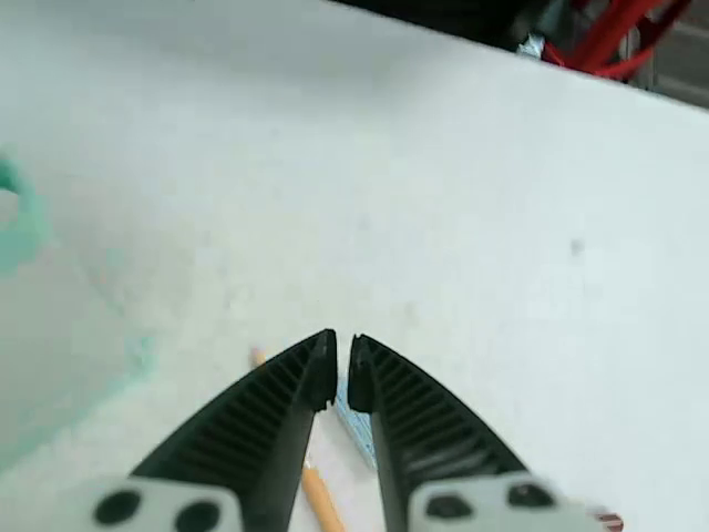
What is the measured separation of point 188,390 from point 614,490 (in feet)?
0.93

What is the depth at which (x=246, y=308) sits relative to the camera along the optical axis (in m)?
0.34

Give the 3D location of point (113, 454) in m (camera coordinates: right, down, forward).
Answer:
(-0.149, 0.112, 0.297)

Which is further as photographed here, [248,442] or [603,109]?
[603,109]

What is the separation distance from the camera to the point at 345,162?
1.261 ft

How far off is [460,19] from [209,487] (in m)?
0.51

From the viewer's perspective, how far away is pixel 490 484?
7.9 cm

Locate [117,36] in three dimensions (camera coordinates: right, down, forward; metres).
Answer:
(-0.191, -0.178, 0.387)

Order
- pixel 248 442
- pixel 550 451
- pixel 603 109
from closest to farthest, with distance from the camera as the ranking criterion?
1. pixel 248 442
2. pixel 550 451
3. pixel 603 109

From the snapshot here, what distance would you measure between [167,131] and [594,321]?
0.34 meters

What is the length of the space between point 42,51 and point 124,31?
61mm

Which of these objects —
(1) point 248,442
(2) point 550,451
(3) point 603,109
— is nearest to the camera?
(1) point 248,442

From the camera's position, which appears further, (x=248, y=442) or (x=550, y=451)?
(x=550, y=451)

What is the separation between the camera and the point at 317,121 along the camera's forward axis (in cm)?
39.2

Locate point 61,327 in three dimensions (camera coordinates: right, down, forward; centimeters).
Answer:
(-19.0, 3.8, 31.5)

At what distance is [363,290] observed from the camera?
0.35 m

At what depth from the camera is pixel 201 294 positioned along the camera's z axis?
335 millimetres

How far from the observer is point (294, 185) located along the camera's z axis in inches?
14.60

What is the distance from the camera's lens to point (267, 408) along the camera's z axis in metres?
0.10

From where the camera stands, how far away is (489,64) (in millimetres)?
442

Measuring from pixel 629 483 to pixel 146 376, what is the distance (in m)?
0.32

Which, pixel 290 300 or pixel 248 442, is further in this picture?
pixel 290 300

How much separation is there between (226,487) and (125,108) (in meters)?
0.36
